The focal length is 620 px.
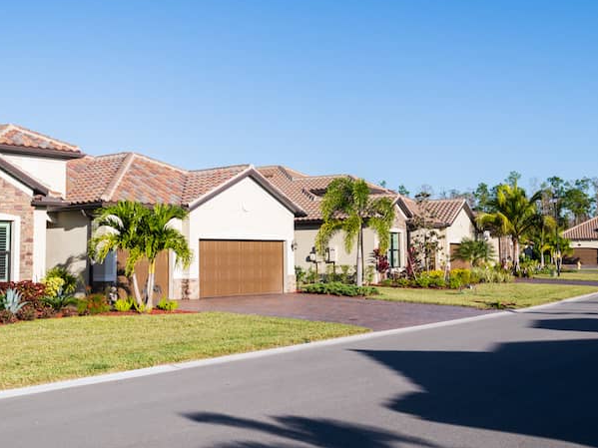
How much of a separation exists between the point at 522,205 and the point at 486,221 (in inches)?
110

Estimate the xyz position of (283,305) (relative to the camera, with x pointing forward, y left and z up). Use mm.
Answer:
(20454, 522, -2696)

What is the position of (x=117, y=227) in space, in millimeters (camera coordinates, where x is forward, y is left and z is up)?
(17747, 5163, -114)

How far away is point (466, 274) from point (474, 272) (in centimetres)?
164

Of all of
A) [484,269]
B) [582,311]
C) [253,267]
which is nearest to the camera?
[582,311]

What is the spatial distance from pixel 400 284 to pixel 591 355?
64.9 ft

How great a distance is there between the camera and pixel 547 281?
3530cm

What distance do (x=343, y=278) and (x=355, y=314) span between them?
1113 centimetres

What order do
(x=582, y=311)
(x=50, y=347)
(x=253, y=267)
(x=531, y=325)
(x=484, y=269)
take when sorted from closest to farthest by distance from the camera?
(x=50, y=347)
(x=531, y=325)
(x=582, y=311)
(x=253, y=267)
(x=484, y=269)

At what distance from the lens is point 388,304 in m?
21.1

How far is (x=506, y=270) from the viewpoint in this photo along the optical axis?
38.2 m

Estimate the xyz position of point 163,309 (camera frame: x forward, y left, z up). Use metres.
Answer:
(18.09, 3.94, -2.49)

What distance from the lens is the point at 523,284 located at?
31967 millimetres

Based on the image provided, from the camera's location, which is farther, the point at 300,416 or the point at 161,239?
the point at 161,239

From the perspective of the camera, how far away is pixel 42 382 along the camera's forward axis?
8856 mm

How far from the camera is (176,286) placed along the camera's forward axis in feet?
71.9

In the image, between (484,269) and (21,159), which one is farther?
(484,269)

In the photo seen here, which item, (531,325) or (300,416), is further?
(531,325)

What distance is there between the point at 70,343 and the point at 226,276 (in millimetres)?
11778

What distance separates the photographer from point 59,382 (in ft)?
29.2

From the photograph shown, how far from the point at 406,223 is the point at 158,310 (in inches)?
752

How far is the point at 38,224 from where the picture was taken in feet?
60.4

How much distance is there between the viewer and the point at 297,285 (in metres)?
27.2
